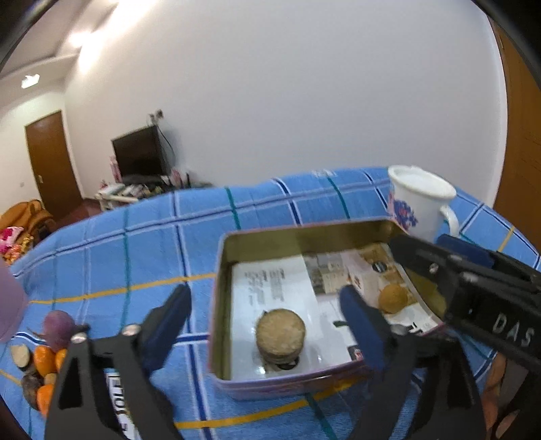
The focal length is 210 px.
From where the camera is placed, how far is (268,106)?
3.475 ft

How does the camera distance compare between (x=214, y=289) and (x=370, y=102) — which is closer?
(x=214, y=289)

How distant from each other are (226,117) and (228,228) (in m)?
1.217

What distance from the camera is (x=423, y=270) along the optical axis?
88 millimetres

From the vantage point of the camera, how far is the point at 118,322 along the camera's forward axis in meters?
0.167

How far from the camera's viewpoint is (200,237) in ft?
0.820

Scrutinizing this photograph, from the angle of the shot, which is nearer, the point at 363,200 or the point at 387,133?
the point at 363,200

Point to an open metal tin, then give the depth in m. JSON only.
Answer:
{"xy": [298, 237], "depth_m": 0.223}

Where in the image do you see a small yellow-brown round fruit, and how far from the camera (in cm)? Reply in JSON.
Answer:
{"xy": [392, 298], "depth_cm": 15.2}

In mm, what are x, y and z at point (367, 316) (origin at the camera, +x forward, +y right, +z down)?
(78, 45, 37)

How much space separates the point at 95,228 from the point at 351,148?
116.6cm

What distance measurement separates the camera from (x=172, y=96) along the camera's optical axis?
122.9cm

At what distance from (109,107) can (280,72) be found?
198.8 centimetres

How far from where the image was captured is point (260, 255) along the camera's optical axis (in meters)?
0.232

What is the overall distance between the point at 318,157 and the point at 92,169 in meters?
3.270

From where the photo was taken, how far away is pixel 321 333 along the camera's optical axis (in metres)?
0.156

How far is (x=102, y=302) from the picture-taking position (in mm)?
186

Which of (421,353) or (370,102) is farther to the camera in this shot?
(370,102)

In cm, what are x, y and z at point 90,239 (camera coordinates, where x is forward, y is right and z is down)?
(22.5, -25.7, 1.2)
